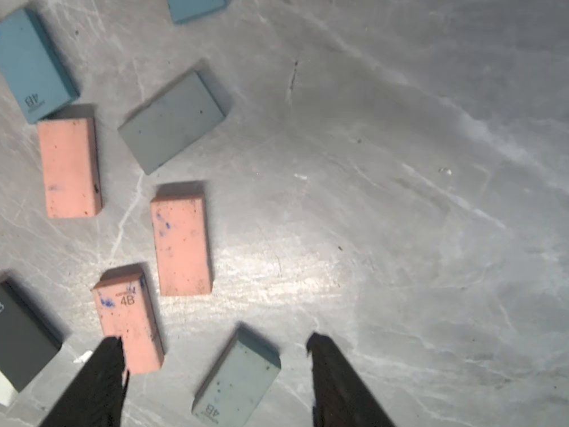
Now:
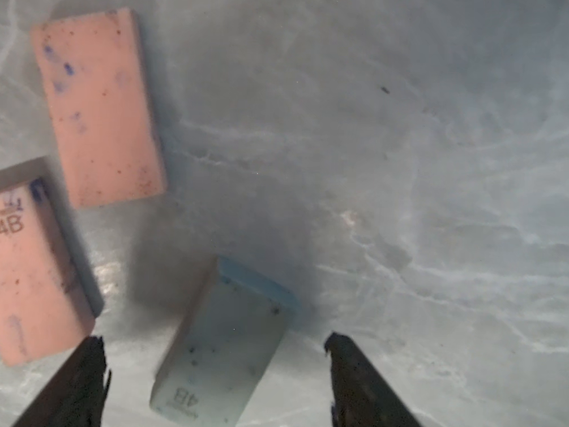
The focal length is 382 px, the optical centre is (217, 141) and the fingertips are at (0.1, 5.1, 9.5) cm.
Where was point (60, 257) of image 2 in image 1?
[150, 320]
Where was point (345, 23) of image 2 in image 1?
[318, 209]
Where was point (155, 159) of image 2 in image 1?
[207, 276]
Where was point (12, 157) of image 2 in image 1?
[128, 259]
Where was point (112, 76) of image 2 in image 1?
[189, 231]
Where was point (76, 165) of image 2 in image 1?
[166, 273]
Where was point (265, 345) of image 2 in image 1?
[261, 386]
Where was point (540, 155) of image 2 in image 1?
[434, 296]
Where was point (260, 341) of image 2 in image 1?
[258, 384]
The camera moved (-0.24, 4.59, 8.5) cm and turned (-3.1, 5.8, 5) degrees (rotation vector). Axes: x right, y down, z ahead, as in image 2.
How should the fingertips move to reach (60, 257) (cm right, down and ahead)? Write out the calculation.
In image 1: (150, 320)
Lens distortion: small
Corrected for the turn = (150, 320) rotated by (3.1, -5.8, -5) degrees = (127, 306)
Shift in x = 127 - 60 = 67 px
Pixels from centre = 127 - 217 = -90 px
Depth = (focal length · move right - pixels from centre · move ahead) / shift = (382 · (-0.24) - (-90) · 8.5) / 67 = (-91.68 - (-765)) / 67 = 673.32 / 67 = 10.0 cm
Right of the camera = (x - centre x) · depth / focal length = (60 - 217) · 10.0 / 382 = -4.1 cm
Down from the camera = (y - centre y) · depth / focal length = (257 - 141) · 10.0 / 382 = 3.0 cm
Offset = (right, down, depth) - fingertips = (-4.1, 3.0, 10.0) - (0.1, 5.1, 9.5) = (-4.2, -2.1, 0.5) cm
If I closed now, would that point be between the fingertips? maybe
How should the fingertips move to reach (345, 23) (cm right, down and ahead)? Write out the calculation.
In image 1: (318, 209)
Lens distortion: small, but non-square pixels can throw off triangulation
Depth by eye ≈ 10.1 cm
Right of the camera ≈ 3.4 cm
Down from the camera ≈ -2.9 cm
Offset = (right, down, depth) - fingertips = (3.4, -2.9, 10.1) - (0.1, 5.1, 9.5) = (3.3, -8.0, 0.6) cm
If I closed now, would that point be between the fingertips? no
